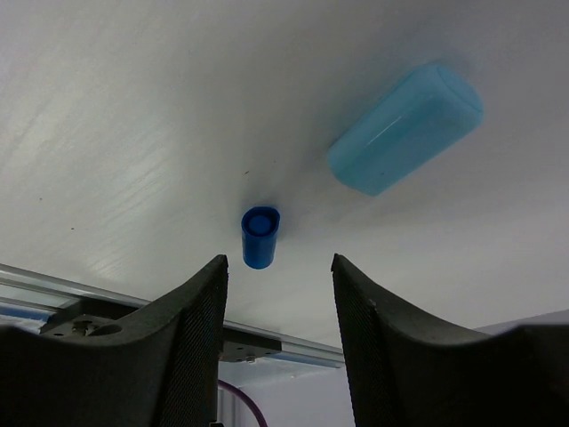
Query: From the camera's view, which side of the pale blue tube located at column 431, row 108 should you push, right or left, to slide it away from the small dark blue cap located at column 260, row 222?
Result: left
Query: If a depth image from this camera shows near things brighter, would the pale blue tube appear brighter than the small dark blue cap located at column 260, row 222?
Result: yes
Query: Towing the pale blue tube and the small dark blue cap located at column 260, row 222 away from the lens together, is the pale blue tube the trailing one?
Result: yes
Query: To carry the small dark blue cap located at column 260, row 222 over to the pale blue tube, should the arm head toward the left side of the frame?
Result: no
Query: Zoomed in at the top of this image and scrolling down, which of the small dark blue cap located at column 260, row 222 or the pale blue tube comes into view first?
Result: the pale blue tube
